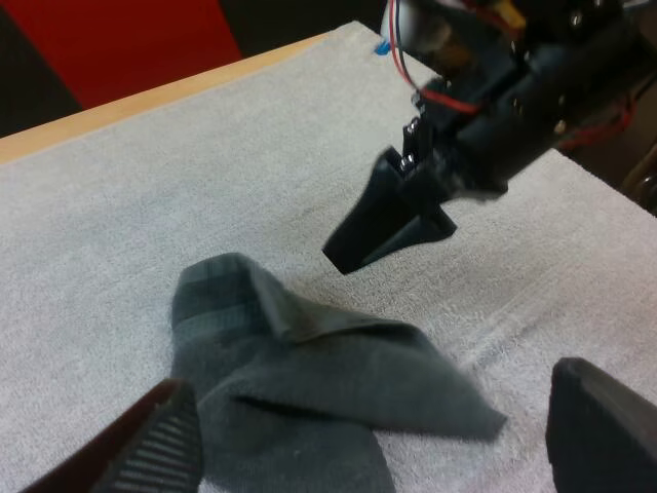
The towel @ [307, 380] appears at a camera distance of 47 centimeters.
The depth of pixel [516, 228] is 64 centimeters.
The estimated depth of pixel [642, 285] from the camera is 60 centimeters.
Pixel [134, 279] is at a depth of 52 centimeters.
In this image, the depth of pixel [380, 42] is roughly 86 centimeters.
